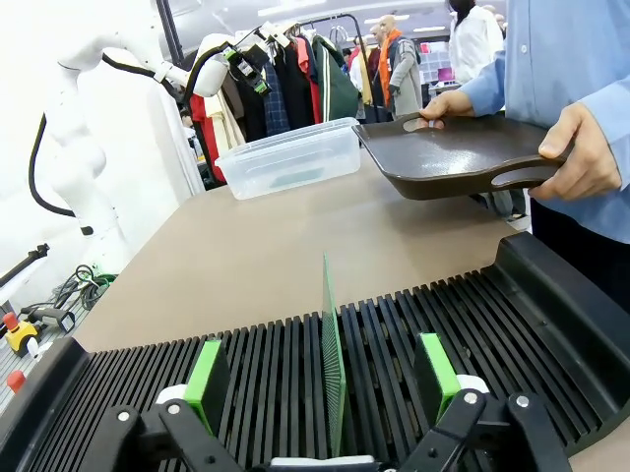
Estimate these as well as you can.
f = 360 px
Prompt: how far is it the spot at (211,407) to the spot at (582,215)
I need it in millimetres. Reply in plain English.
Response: distance from the spot at (211,407) to the spot at (582,215) is roughly 459 millimetres

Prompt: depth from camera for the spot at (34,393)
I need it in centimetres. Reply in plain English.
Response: The distance between the lens and the spot at (34,393) is 22 centimetres.

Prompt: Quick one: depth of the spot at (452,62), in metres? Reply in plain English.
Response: The depth of the spot at (452,62) is 2.16 metres.

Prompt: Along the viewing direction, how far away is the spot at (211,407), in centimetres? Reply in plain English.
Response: Relative to the camera, the spot at (211,407) sits at a depth of 12 centimetres.

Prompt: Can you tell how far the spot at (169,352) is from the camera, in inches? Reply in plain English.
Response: In camera coordinates, the spot at (169,352) has a depth of 11 inches.

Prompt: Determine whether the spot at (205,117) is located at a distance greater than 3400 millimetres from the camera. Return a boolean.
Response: false

